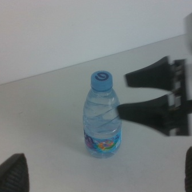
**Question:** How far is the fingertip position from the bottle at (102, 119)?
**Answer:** about 28.6 cm

